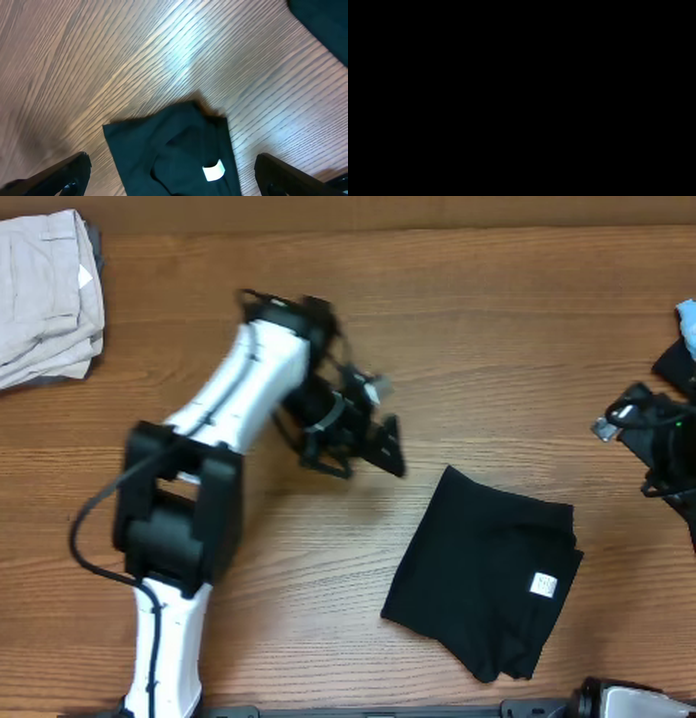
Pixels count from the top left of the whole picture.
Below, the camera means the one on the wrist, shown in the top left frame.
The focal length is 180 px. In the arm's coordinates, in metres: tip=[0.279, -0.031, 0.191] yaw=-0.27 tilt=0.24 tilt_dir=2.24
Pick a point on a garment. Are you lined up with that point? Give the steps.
Garment: at (169, 152)
Where the gripper would land: (197, 84)
Gap right in the picture ~ -0.041 m
Gap up in the picture ~ -0.115 m
Picture right, in the arm's axes = (cos(yaw), sin(yaw)) = (cos(-0.27), sin(-0.27)) = (0.964, -0.267)
Picture up, in the arm's axes = (-sin(yaw), cos(yaw)) = (0.267, 0.964)
Move = gap right * picture right + gap up * picture up = -0.041 * (0.964, -0.267) + (-0.115) * (0.267, 0.964) = (-0.070, -0.100) m
Goal = tip + move = (0.279, -0.031) + (-0.070, -0.100) = (0.209, -0.131) m
Length of the move = sqrt((-0.070)**2 + (-0.100)**2) = 0.122 m
Lined up (within 0.02 m)? 0.122 >= 0.02, so no
